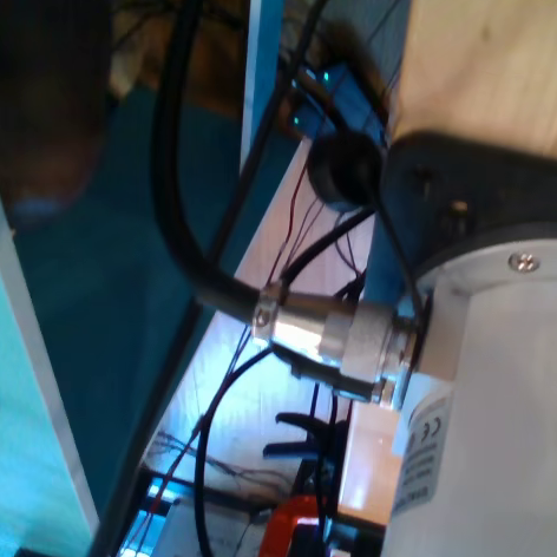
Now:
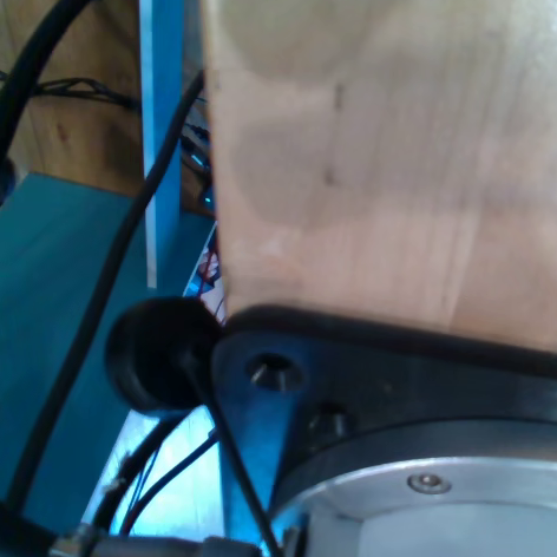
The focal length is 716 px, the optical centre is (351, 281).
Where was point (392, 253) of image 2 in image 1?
[518, 91]
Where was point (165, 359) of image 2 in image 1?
[348, 170]
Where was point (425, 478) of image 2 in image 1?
[521, 257]
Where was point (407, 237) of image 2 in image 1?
[530, 79]
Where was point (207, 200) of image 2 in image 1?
[295, 120]
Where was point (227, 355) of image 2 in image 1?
[392, 167]
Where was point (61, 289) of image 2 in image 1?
hidden
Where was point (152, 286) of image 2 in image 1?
hidden
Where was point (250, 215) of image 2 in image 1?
[426, 61]
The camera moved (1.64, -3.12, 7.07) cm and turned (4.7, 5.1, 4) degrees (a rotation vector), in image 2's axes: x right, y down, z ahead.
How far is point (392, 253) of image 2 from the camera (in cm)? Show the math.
Match in image 1: (518, 91)
Lens distortion: small
With the camera's turn undone = (518, 91) rotated by (-4.7, -5.1, -4) degrees = (438, 147)
Shift in y = 147 − 253 = -106 px
Pixels from centre = 147 − 281 = -134 px
Depth = (focal length × move down − pixels from centre × move ahead) / shift = (716 × (-3.12) − (-134) × 7.07) / (-106) = (-2233.92 − (-947.38)) / (-106) = -1286.54 / (-106) = 12.1 cm
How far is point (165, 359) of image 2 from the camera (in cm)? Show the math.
Match in image 1: (348, 170)
Lens distortion: small
With the camera's turn undone = (348, 170) rotated by (-4.7, -5.1, -4) degrees = (279, 232)
Shift in y = 232 − 359 = -127 px
Pixels from centre = 232 − 281 = -49 px
Depth = (focal length × move down − pixels from centre × move ahead) / shift = (716 × (-3.12) − (-49) × 7.07) / (-127) = (-2233.92 − (-346.43)) / (-127) = -1887.49 / (-127) = 14.9 cm
